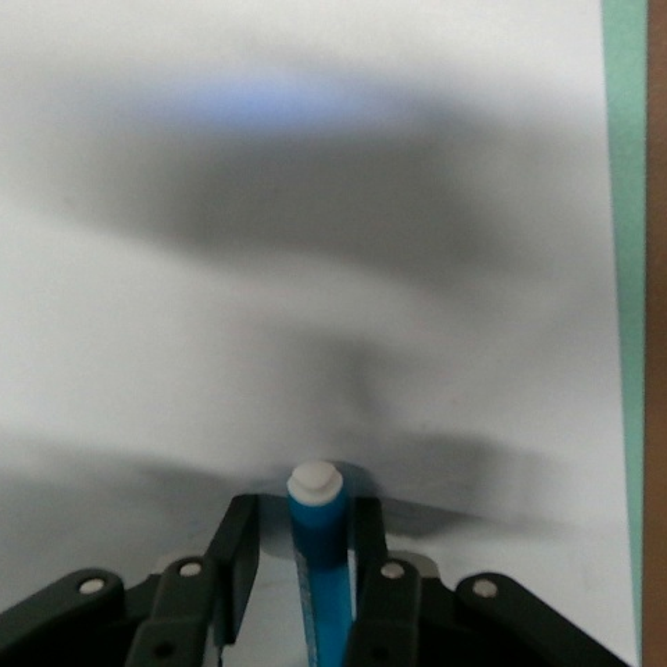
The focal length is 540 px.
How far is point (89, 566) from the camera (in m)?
0.17
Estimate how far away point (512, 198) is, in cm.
12.4
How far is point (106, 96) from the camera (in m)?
0.12
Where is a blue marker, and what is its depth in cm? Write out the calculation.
Pixel: (318, 499)
Opposite edges: (298, 565), (346, 563)
Apparent size = √((346 - 298)² + (565 - 563)²) = 48 px
True size ≈ 1.3 cm
Distance from the camera = focal length × true size / apparent size = 540 × 1.3 / 48 = 14.6 cm
